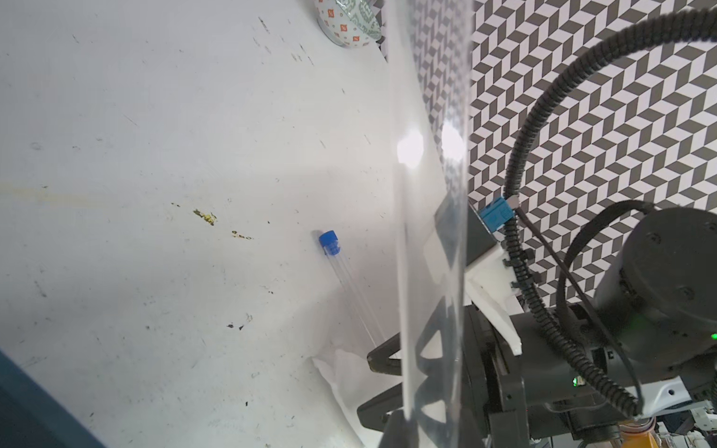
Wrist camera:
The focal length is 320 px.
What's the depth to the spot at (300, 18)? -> 496 mm
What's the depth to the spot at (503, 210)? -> 170 mm
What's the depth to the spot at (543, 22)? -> 538 mm
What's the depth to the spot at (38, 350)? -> 174 mm
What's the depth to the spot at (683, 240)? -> 126 mm
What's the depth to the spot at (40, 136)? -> 217 mm
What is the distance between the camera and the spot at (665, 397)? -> 165 mm
